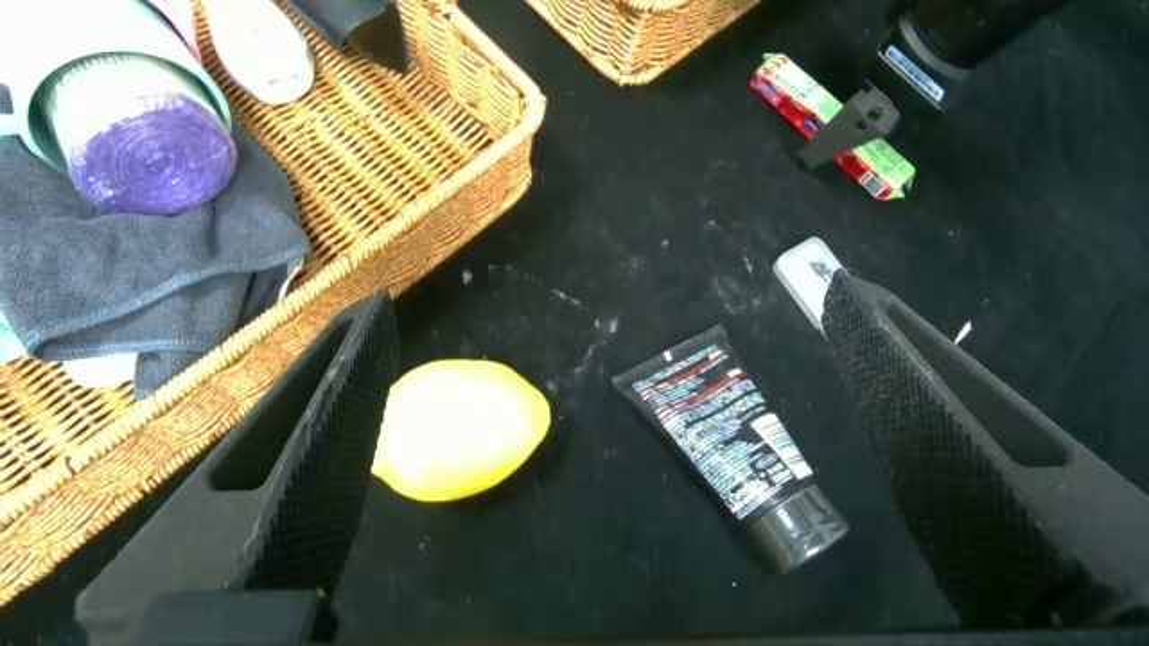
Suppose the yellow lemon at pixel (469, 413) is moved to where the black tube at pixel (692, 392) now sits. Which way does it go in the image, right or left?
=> right
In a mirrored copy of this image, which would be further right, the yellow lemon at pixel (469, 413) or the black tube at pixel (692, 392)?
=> the yellow lemon
